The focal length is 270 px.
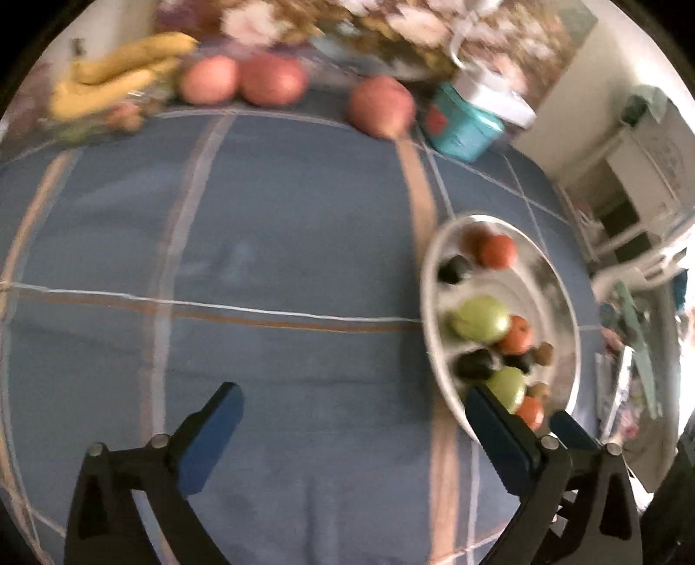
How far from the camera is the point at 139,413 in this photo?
0.386ft

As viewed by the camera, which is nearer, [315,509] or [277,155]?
[315,509]

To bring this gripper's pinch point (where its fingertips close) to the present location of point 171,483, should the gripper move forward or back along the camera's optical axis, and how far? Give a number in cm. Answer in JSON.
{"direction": "back", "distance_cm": 8.5}

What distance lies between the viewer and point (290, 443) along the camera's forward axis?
0.145 metres

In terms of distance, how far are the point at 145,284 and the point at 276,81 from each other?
0.233m

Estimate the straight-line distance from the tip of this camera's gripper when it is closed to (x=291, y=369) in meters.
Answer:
0.048

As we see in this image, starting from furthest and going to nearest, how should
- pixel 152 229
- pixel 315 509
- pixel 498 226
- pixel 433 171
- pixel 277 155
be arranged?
pixel 433 171 > pixel 498 226 > pixel 277 155 > pixel 152 229 > pixel 315 509

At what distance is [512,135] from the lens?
319 millimetres

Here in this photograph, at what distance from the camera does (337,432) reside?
0.156 m

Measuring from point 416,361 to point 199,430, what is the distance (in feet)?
0.504

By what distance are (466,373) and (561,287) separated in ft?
0.596

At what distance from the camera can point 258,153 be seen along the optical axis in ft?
0.660

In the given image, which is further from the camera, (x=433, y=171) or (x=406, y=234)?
(x=433, y=171)

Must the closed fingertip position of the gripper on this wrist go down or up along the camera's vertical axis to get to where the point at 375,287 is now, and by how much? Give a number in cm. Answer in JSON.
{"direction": "up", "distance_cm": 4.8}

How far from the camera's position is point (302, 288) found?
17.8 centimetres

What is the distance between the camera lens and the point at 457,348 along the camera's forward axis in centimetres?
20.3

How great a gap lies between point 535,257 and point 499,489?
0.248 meters

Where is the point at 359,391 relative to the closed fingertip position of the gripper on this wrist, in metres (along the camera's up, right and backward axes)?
(-0.022, 0.005, -0.038)

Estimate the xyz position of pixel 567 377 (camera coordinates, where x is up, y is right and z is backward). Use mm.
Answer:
(-80, 237, -215)

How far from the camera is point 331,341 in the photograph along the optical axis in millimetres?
173

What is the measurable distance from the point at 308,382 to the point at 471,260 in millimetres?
188

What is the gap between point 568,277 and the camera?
317 mm

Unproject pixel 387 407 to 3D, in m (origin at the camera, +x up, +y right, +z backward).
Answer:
(-0.069, 0.024, -0.171)

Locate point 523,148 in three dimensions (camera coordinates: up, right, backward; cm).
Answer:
(33.7, 37.1, -41.3)

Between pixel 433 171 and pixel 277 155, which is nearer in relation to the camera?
pixel 277 155

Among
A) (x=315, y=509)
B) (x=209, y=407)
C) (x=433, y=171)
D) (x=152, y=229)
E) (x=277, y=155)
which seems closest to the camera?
(x=209, y=407)

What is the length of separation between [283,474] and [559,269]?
42.4 centimetres
